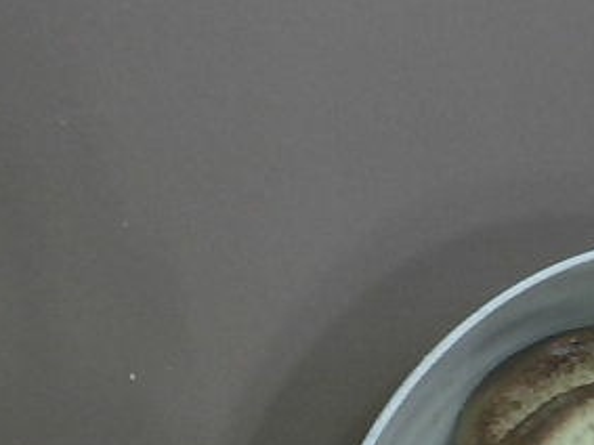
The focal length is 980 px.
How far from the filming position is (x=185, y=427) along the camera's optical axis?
9.20 inches

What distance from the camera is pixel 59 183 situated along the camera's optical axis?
233 mm

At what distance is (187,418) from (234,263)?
3.9cm

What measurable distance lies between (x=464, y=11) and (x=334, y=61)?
4.0 cm

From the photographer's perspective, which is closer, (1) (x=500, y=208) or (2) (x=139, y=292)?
(2) (x=139, y=292)

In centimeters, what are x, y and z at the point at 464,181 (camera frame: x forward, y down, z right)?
(25.8, -1.1, 4.4)

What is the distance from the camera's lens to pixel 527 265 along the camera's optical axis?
26.0 centimetres

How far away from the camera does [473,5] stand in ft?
0.866

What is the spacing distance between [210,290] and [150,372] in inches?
0.96

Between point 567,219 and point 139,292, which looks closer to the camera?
point 139,292

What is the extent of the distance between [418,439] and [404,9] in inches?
4.39

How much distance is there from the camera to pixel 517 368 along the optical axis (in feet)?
0.780

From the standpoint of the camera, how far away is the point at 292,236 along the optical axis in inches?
9.64

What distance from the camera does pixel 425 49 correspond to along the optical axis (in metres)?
0.259

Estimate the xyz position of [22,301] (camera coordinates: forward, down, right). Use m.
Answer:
(0.228, 0.018, -0.064)

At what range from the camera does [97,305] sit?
9.13 inches

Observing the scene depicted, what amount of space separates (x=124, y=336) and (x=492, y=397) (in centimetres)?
8.9

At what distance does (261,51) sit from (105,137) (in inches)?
1.77

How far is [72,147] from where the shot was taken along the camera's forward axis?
0.768 ft

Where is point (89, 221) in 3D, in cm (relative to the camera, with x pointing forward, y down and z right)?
(23.3, 0.0, -4.9)

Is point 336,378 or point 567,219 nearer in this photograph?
point 336,378
